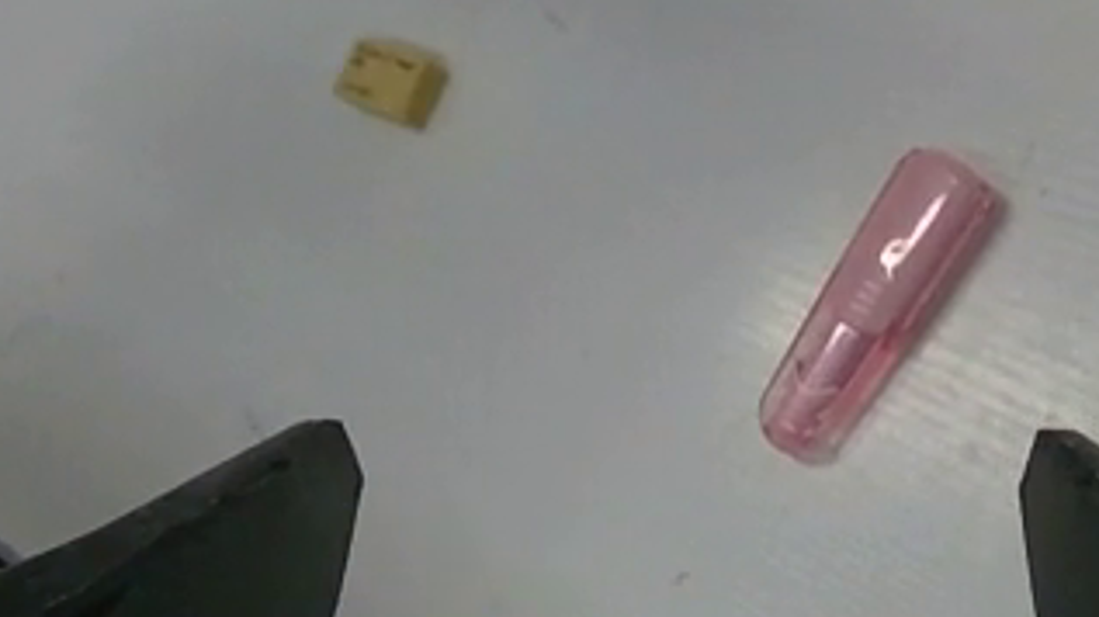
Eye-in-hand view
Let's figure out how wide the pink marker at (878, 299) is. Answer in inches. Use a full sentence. The estimated width of the pink marker at (878, 299) is 1.0 in.
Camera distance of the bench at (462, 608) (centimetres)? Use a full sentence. In this image, the depth of the bench at (462, 608) is roughly 38.3 cm.
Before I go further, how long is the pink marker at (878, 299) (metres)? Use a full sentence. In real life, the pink marker at (878, 299) is about 0.085 m long.
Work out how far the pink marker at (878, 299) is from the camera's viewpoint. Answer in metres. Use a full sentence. Measured from the camera, the pink marker at (878, 299) is 0.339 m away.
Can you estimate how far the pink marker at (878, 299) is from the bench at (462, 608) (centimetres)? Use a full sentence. Measured in 3D, the distance from the bench at (462, 608) to the pink marker at (878, 299) is 14.9 cm.
